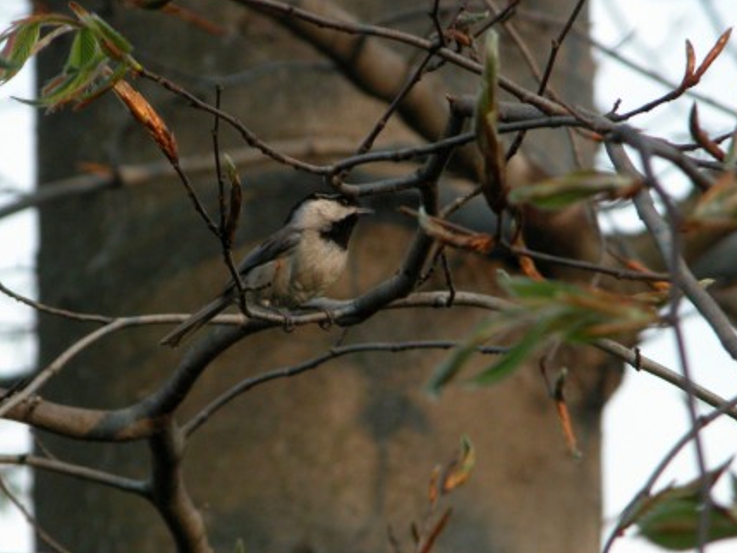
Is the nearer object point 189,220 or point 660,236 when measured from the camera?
point 660,236

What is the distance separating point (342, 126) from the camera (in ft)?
26.1

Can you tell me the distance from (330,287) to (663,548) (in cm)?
464

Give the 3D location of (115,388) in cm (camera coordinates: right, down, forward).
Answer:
(-75, 34, 764)

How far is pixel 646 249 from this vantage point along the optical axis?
28.1ft

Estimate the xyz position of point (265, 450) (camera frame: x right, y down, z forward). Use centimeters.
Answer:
(-29, 50, 731)

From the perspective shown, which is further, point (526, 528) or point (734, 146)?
point (526, 528)

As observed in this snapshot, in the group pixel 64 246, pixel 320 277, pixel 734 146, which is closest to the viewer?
pixel 734 146

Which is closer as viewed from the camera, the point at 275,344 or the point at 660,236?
the point at 660,236

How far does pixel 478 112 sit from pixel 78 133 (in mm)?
5636

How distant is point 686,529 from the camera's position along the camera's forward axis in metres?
2.85

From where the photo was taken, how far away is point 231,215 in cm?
383

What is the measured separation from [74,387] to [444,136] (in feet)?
14.0

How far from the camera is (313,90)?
7974mm

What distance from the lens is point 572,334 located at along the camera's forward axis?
2.70 meters

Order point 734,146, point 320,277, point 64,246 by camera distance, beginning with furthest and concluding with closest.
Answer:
point 64,246 → point 320,277 → point 734,146

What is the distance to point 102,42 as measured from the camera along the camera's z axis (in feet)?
13.2

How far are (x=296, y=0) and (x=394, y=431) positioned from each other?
4.17 ft

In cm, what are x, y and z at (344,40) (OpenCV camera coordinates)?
(-7, -65, 704)

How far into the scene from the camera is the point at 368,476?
23.9 ft

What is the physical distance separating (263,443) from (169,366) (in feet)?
1.37

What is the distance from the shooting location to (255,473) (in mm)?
7276

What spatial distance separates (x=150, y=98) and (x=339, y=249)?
1.38m
